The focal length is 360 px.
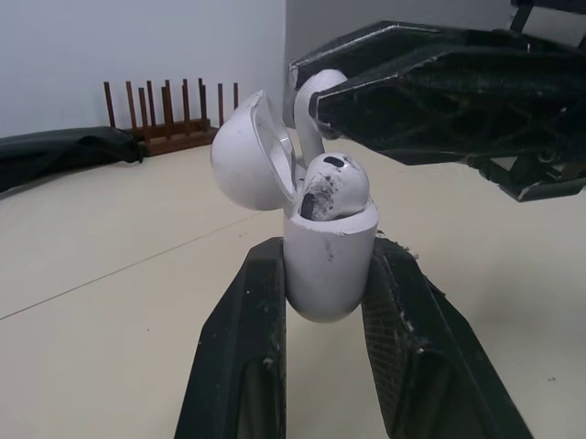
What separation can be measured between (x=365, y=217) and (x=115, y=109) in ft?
2.201

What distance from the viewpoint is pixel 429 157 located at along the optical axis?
0.294ft

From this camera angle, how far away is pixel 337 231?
69 millimetres

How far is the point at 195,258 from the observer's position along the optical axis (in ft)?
0.950

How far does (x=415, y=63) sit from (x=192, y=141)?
586mm

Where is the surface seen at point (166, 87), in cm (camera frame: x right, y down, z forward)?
(-22.5, -23.3, 62.2)

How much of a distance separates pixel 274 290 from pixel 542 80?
0.074 metres

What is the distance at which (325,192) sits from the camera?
0.071 metres

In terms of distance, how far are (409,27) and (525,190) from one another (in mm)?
60

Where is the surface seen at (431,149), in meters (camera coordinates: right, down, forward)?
(0.032, -0.017, 0.085)

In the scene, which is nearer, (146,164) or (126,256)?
(126,256)

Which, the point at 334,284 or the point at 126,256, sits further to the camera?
the point at 126,256

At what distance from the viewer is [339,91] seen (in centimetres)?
7.7

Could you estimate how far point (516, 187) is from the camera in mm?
109

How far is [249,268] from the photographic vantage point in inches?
2.96

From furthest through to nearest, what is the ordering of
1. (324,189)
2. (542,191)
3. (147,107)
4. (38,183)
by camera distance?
(147,107)
(38,183)
(542,191)
(324,189)

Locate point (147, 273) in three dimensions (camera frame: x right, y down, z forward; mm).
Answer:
(-110, 40, 266)

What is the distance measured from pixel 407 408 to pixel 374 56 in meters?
0.080

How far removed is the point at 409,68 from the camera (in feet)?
0.238

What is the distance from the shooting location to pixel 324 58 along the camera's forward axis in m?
0.089

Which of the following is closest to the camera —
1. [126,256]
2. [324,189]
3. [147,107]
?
[324,189]

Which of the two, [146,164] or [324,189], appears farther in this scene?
[146,164]

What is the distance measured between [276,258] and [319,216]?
0.014 metres
